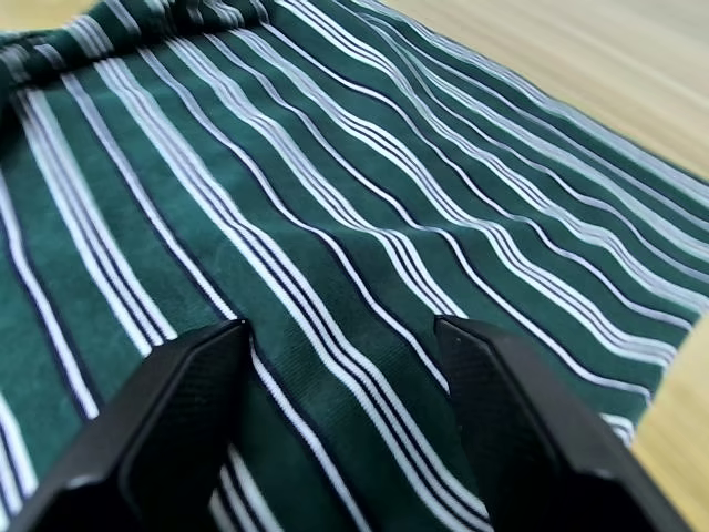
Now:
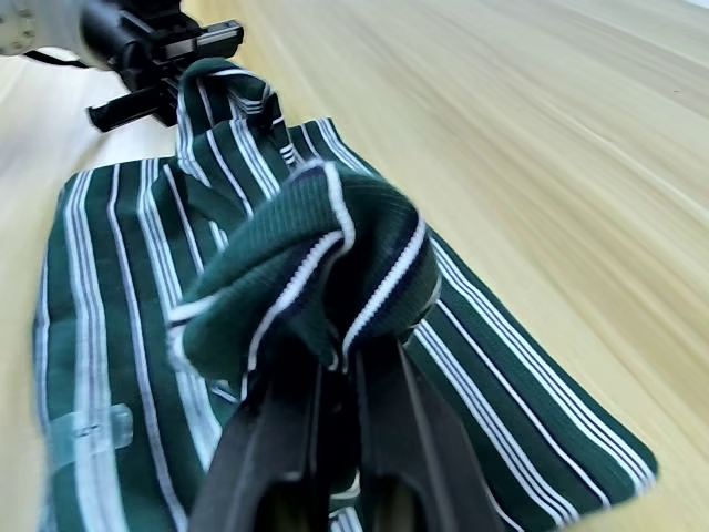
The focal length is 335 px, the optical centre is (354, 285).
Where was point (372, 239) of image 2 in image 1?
moved
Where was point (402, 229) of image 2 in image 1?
moved
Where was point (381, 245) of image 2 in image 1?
moved
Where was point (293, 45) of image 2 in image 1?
out of view
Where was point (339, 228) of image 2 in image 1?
moved
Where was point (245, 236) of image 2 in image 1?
moved
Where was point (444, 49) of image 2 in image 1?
out of view
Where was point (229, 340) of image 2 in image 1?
on the gripper
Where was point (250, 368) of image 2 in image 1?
on the gripper
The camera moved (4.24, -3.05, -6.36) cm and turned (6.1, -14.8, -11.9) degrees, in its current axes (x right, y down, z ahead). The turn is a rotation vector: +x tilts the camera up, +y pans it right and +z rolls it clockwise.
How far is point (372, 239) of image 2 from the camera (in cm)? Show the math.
Match in image 1: it moved, so can't triangulate
Depth ≈ 7.0 cm
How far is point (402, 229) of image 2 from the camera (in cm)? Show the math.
Match in image 1: it moved, so can't triangulate
Depth ≈ 7.0 cm
